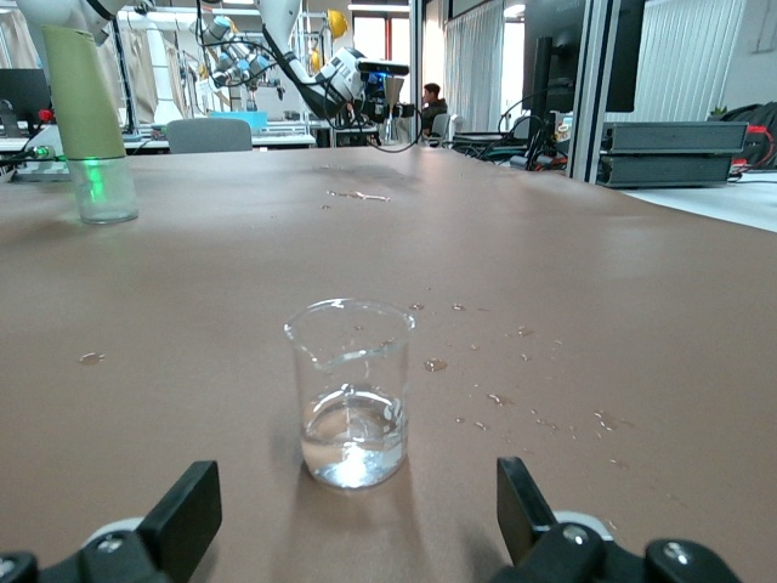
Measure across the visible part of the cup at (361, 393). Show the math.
Actual size ≈ 4.7 cm
Endpoints: (298, 393), (404, 393)
Size in the image = 404 - 298 = 106 px
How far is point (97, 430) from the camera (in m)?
0.219
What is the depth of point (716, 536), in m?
0.163
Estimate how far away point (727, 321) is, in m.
0.325
